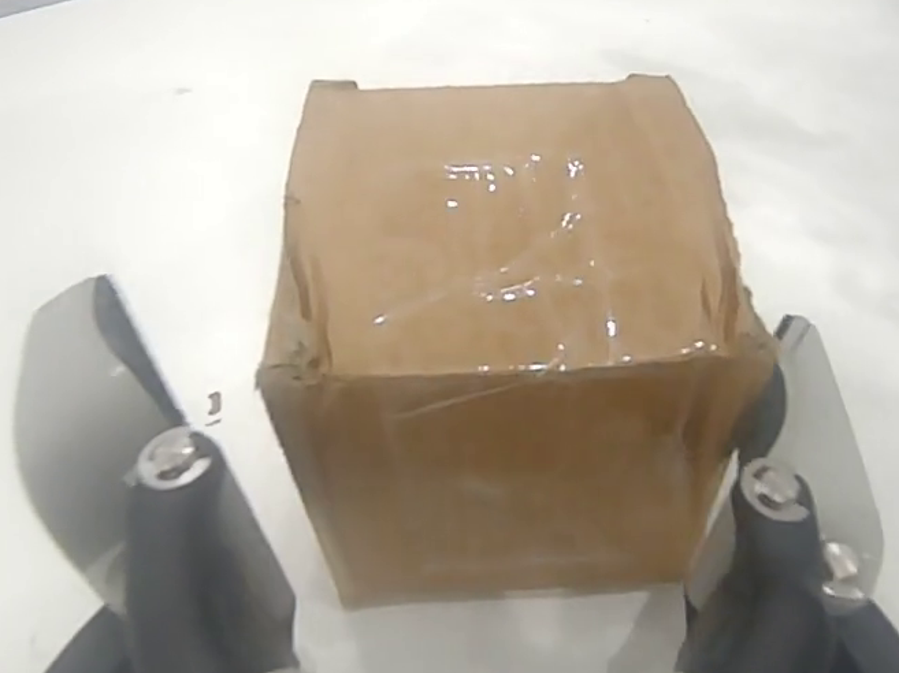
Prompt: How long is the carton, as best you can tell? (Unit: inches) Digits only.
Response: 4.2

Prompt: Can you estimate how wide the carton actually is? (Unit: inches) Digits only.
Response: 2.9

